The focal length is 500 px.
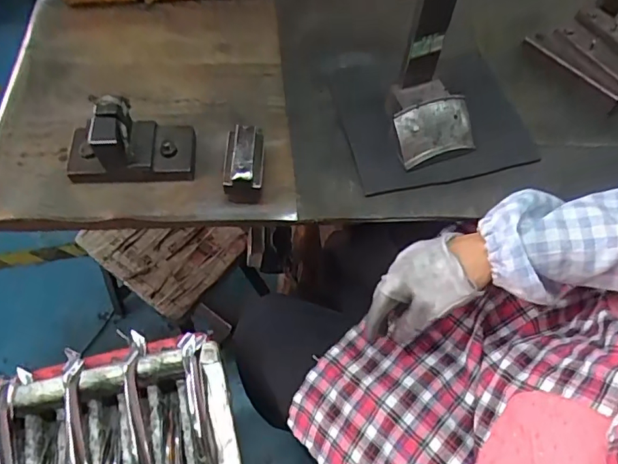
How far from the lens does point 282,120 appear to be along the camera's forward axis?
60.9 centimetres

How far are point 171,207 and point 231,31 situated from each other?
11.25 inches

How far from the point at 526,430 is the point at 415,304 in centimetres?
13.5

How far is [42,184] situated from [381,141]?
0.39m

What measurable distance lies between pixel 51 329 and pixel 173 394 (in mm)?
751

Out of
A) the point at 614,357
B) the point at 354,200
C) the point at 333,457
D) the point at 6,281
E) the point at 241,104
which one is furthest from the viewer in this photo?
the point at 6,281

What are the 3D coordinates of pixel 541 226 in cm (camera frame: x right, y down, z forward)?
(19.5, -0.5, 42.1)

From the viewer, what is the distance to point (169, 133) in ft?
1.80

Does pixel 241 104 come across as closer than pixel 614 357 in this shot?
No

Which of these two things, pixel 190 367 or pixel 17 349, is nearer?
pixel 190 367

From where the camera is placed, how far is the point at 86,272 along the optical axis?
1178 mm

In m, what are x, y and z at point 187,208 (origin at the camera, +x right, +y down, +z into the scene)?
(-0.130, -0.025, 0.538)

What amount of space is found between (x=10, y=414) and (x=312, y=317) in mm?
349

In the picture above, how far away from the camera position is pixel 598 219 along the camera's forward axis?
414 millimetres

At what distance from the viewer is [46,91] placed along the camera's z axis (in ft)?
2.02

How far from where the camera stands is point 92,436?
0.56 m

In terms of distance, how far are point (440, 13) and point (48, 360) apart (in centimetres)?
117.7

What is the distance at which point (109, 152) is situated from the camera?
0.51 m

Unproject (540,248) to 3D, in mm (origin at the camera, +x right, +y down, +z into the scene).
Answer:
(192, 13, 416)

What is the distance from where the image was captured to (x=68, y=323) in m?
1.22

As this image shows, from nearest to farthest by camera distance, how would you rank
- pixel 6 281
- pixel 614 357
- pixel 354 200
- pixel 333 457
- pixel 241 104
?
pixel 614 357, pixel 333 457, pixel 354 200, pixel 241 104, pixel 6 281

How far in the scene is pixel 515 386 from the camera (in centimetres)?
44.8

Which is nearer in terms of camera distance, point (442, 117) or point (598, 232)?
point (598, 232)
